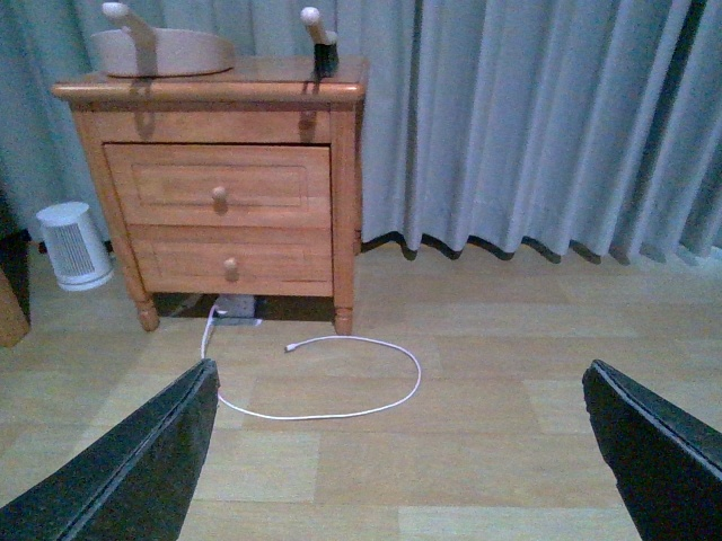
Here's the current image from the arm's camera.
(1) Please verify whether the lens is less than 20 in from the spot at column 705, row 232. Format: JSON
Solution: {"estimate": false}
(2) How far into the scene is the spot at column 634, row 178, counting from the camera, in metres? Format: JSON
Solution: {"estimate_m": 1.015}
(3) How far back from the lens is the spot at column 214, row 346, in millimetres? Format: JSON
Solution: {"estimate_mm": 931}
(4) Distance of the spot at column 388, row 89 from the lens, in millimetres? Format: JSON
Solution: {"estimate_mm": 958}
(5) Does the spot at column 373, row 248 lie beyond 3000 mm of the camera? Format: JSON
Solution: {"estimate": false}
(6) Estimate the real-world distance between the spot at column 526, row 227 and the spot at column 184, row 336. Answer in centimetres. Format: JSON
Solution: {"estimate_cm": 81.0}
